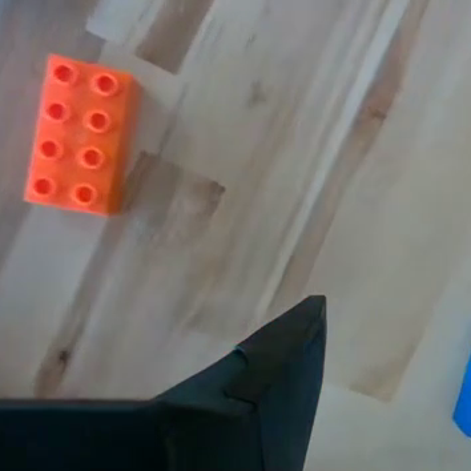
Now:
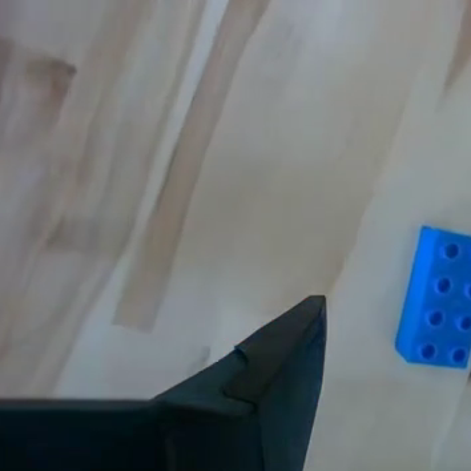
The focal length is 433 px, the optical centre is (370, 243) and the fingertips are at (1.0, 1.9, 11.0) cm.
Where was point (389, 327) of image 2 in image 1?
[449, 402]
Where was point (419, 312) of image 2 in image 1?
out of view
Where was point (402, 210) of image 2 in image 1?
[466, 299]
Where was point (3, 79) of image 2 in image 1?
[173, 196]
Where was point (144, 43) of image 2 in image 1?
[278, 169]
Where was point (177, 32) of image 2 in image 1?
[304, 161]
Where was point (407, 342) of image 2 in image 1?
[468, 419]
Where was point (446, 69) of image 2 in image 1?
out of view
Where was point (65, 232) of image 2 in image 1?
[203, 316]
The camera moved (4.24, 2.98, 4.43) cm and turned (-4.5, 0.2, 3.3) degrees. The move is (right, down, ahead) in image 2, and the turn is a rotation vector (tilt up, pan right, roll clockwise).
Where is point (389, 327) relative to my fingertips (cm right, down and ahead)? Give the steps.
Same point in image 1: (449, 402)
Lens distortion: small
With the camera's turn undone = (449, 402) rotated by (4.5, -0.2, -3.3) degrees = (453, 360)
Parallax in x = 453 - 389 = 64 px
Pixels from centre = 453 - 370 = 83 px
Depth = (focal length × move right - pixels from centre × move ahead) / parallax = (433 × 4.24 - 83 × 4.43) / 64 = (1835.92 - 367.69) / 64 = 1468.23 / 64 = 22.9 cm
Right of the camera = (x - centre x) × depth / focal length = (389 - 370) × 22.9 / 433 = 1.0 cm
Down from the camera = (y - centre y) × depth / focal length = (327 - 243) × 22.9 / 433 = 4.4 cm
From the fingertips = (right, down, depth) - fingertips = (1.0, 4.4, 22.9) - (1.0, 1.9, 11.0) = (0.0, 2.5, 11.9) cm
Would closing now pinch that exact spot? no
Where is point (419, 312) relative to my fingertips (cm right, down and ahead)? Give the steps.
Same point in image 1: out of view, so can't triangulate
Depth by eye ≈ 20.4 cm
Right of the camera = (x - centre x) × depth / focal length = (419 - 370) × 20.4 / 433 = 2.3 cm
Down from the camera = (y - centre y) × depth / focal length = (312 - 243) × 20.4 / 433 = 3.3 cm
From the fingertips = (right, down, depth) - fingertips = (2.3, 3.3, 20.4) - (1.0, 1.9, 11.0) = (1.3, 1.4, 9.4) cm
Would closing now pinch that exact spot? no
